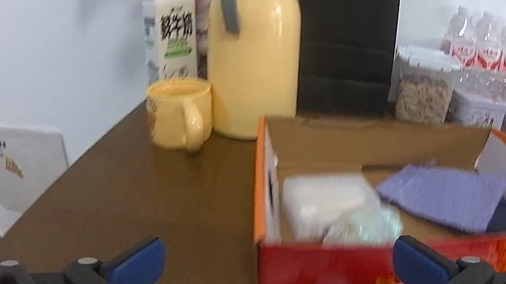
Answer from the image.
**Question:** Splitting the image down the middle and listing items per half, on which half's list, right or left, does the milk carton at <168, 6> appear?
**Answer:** left

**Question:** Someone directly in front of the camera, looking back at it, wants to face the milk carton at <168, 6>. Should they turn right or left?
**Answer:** right

